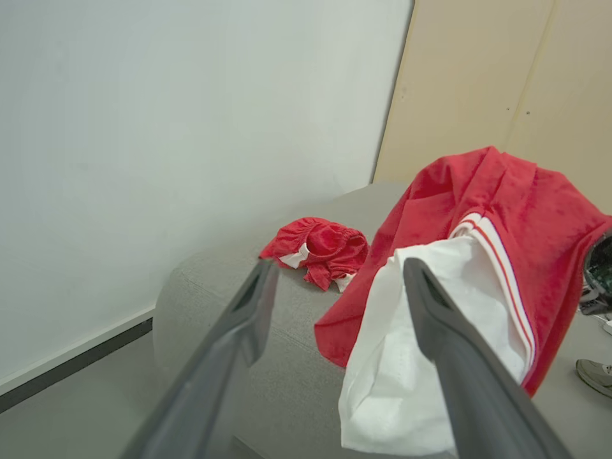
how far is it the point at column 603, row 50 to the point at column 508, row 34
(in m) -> It comes to 0.319 meters.
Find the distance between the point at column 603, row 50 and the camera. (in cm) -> About 94.7 centimeters from the camera.
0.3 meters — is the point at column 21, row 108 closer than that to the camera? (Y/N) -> N
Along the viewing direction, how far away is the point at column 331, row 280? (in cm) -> I'd estimate 49.6 centimeters.
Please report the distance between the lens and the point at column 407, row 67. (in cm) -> I'd say 134.5 centimeters.
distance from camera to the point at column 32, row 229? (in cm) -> Close to 54.7 centimeters.
